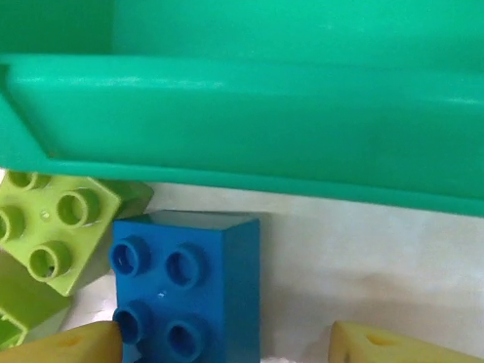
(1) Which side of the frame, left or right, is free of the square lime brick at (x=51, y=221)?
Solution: right
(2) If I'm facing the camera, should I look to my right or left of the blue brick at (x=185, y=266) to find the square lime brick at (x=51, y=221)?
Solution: right
